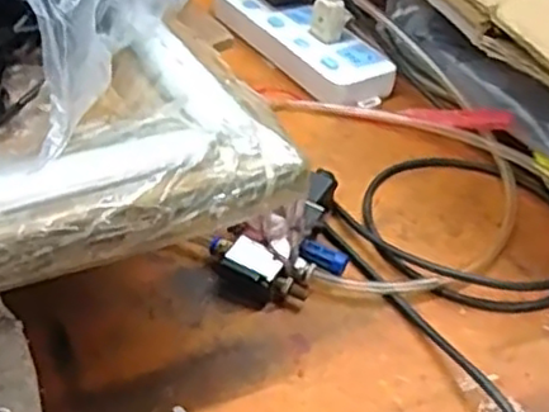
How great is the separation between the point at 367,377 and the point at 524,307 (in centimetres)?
12.3

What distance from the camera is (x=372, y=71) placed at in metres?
0.679

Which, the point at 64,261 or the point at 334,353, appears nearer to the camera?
the point at 64,261

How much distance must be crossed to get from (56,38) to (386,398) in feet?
0.873

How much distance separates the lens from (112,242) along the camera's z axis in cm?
35.5

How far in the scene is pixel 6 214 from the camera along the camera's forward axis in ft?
1.099

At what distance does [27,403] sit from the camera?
395mm

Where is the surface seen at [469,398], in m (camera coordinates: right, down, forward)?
(0.113, 0.111, 0.462)

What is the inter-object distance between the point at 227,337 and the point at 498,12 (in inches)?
11.49

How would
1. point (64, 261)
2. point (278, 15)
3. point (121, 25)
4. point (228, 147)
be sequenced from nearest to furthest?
point (64, 261) < point (228, 147) < point (121, 25) < point (278, 15)

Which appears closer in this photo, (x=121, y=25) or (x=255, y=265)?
(x=121, y=25)

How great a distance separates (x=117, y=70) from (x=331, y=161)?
0.232 metres

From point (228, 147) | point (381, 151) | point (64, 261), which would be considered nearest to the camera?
point (64, 261)

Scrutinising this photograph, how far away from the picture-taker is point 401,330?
49.0 centimetres

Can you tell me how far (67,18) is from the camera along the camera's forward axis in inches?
12.99

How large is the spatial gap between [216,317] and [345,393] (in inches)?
3.62

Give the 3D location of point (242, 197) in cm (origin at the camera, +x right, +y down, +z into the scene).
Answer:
(-1.5, -0.4, 38.4)

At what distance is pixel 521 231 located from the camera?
22.58 inches

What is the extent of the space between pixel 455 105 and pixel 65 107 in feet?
1.302

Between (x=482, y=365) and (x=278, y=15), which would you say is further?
(x=278, y=15)

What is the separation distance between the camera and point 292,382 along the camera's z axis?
453 millimetres

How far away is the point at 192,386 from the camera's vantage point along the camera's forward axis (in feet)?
1.458

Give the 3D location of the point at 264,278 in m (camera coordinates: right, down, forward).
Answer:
(-0.006, 0.044, 0.486)
